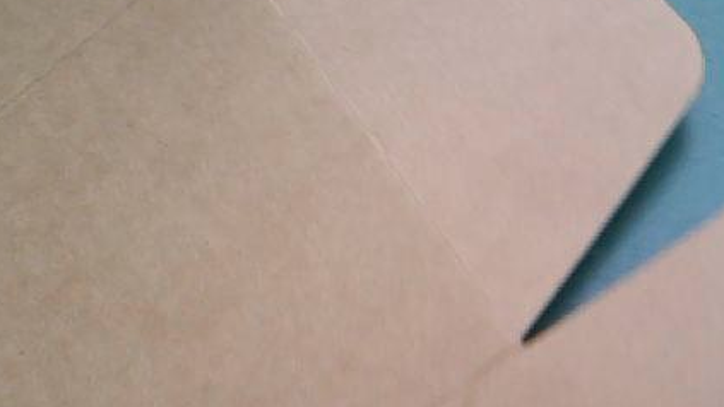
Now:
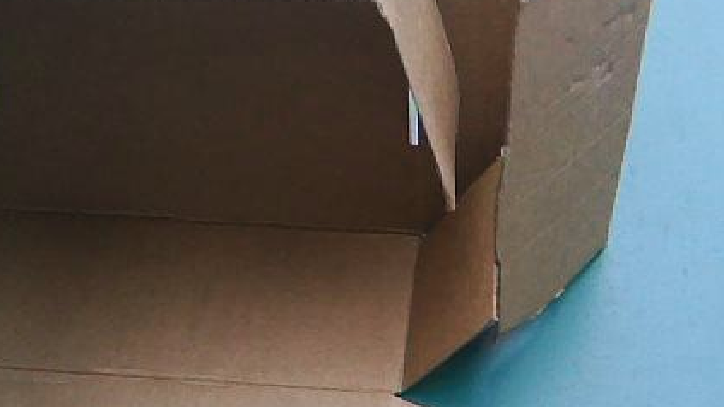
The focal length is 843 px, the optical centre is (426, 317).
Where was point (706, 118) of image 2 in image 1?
out of view
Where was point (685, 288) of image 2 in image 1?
out of view
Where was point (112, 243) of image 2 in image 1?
out of view
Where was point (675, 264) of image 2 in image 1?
out of view
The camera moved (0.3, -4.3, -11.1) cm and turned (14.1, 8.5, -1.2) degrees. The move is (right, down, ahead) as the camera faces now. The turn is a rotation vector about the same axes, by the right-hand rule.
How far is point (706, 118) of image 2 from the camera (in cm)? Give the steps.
Same point in image 1: out of view, so can't triangulate
Depth ≈ 49.8 cm
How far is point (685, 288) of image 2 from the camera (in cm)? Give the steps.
Same point in image 1: out of view, so can't triangulate
Depth ≈ 44.0 cm
